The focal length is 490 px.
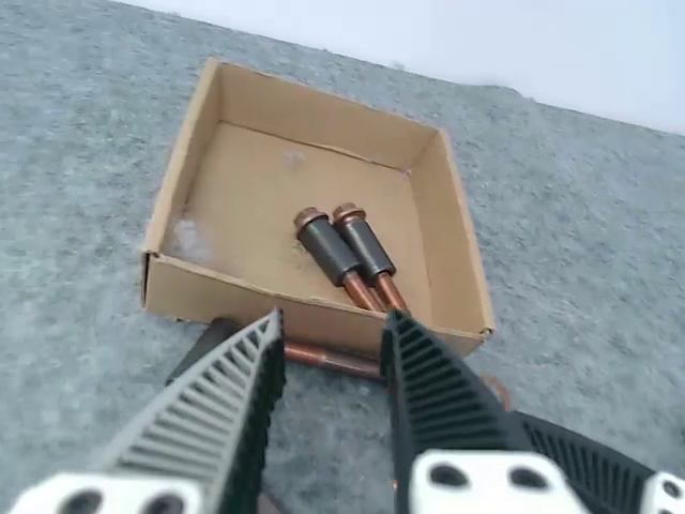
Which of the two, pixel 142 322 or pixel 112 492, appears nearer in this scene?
pixel 112 492

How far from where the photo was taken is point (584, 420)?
218mm

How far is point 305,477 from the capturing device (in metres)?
0.168

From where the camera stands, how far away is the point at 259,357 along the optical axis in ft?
0.342

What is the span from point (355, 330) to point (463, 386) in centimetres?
9.9

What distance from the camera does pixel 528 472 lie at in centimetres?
6.8

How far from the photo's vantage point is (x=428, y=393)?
88 millimetres

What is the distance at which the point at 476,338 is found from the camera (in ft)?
0.651

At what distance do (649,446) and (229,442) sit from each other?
0.220 metres

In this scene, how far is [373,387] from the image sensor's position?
0.193 meters

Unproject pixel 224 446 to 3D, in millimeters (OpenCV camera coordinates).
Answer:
(-20, 34, 87)

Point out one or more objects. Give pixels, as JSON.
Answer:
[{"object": "loose sleeve", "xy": [206, 342]}]

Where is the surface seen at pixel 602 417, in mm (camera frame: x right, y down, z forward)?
(122, 74, 222)

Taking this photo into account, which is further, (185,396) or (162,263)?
(162,263)

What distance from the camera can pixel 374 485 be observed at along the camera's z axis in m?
0.173

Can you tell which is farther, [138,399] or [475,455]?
[138,399]
